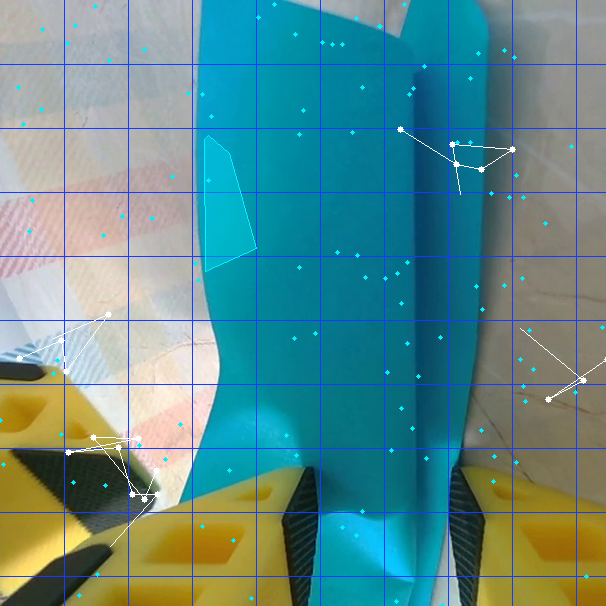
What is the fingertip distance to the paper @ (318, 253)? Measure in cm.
Approximately 4.8 centimeters
